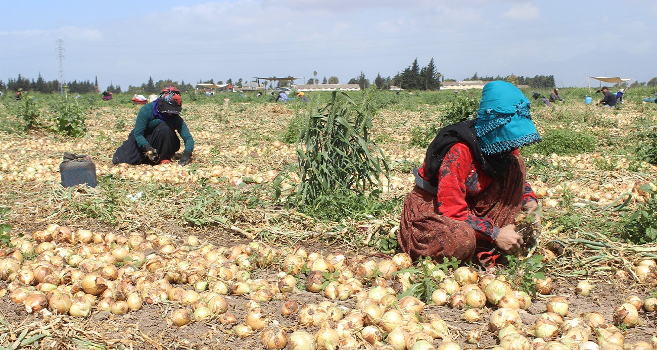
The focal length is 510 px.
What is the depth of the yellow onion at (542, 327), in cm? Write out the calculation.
Edges: (532, 325), (557, 333)
Real size ≈ 9.8 cm
Size in the image = sqrt((557 - 532)^2 + (333 - 325)^2) = 26 px
Depth = focal length * real size / size in the image = 510 * 9.8 / 26 = 192.2 cm
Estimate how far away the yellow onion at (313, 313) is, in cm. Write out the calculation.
Edges: (298, 315), (328, 315)
Real size ≈ 12.2 cm
Size in the image = 328 - 298 = 30 px
Depth = focal length * real size / size in the image = 510 * 12.2 / 30 = 207.4 cm
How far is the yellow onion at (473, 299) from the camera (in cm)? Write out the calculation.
Edges: (465, 299), (486, 299)
Real size ≈ 9.3 cm
Size in the image = 486 - 465 = 21 px
Depth = focal length * real size / size in the image = 510 * 9.3 / 21 = 225.9 cm
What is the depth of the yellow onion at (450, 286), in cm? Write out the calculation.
Edges: (446, 278), (459, 291)
Real size ≈ 8.4 cm
Size in the image = sqrt((459 - 446)^2 + (291 - 278)^2) = 18 px
Depth = focal length * real size / size in the image = 510 * 8.4 / 18 = 238.0 cm
